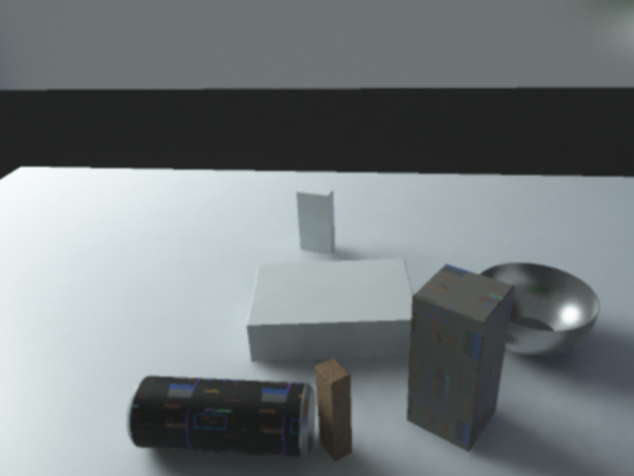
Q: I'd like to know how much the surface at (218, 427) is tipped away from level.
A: 62 degrees.
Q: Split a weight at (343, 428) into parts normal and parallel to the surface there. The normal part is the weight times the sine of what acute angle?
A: 0 degrees.
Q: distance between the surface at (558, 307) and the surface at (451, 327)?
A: 21.8 centimetres.
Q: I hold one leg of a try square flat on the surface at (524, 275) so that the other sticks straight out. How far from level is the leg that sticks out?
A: 11 degrees.
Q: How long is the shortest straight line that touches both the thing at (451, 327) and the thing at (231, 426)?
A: 7.2 centimetres.
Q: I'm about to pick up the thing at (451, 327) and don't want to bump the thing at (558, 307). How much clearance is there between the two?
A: 5.0 centimetres.
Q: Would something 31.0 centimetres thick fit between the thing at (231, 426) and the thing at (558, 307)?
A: No.
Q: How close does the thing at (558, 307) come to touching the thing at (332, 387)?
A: 15.8 centimetres.
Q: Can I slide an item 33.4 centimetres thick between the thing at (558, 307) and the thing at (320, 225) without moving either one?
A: No.
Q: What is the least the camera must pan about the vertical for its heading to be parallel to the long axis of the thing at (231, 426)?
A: 82 degrees.
